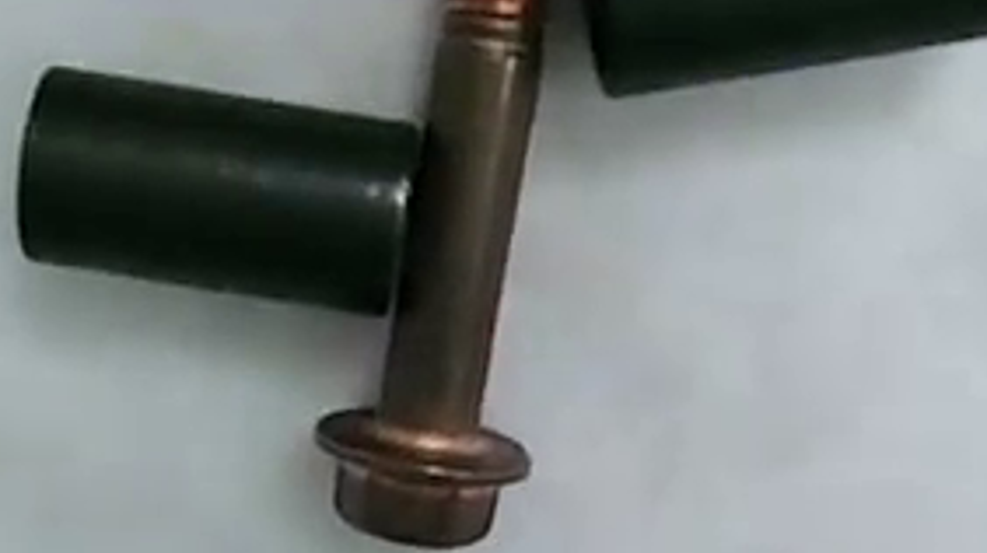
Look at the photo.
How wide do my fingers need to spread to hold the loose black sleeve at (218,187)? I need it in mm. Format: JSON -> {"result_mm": 18}
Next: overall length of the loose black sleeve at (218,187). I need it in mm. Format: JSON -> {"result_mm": 34}
